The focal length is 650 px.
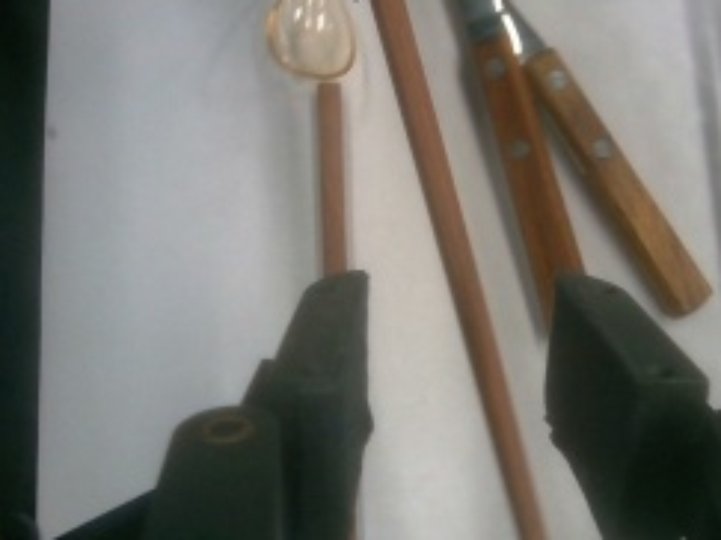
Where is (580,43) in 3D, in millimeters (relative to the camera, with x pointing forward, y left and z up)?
(222, -77, 80)

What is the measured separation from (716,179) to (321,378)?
202mm

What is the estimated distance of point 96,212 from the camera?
19.2 centimetres

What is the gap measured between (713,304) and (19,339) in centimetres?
22.7

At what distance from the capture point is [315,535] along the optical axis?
7.7cm

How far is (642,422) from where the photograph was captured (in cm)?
7.1

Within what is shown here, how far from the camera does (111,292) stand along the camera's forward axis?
0.621 feet

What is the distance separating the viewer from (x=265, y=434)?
0.227ft

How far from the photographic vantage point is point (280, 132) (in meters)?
0.203

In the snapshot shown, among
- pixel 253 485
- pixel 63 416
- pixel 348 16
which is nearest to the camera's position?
pixel 253 485

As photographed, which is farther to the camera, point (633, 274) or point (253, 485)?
point (633, 274)

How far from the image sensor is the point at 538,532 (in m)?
0.195

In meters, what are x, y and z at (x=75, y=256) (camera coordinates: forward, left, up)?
(0.189, 0.081, 0.004)

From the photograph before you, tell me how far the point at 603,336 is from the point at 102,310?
0.150 metres

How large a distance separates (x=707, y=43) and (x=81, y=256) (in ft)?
0.741

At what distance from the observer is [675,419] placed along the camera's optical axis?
70 millimetres

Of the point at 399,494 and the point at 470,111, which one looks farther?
the point at 470,111
